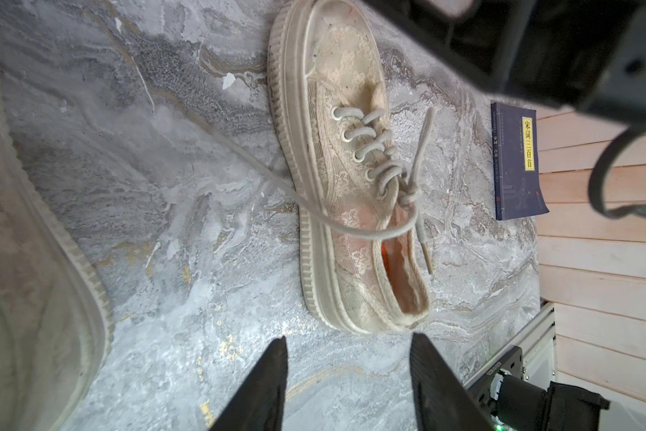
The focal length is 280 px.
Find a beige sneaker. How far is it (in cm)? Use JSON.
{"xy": [363, 283], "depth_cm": 18.4}
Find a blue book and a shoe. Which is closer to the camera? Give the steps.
Blue book: at (516, 160), depth: about 47.1 cm
Shoe: at (35, 300), depth: about 12.2 cm
Compare the depths: 12.2 < 47.1
Closer to the camera: shoe
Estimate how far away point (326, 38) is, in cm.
18.9
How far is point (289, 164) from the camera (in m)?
0.213
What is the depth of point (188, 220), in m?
0.176
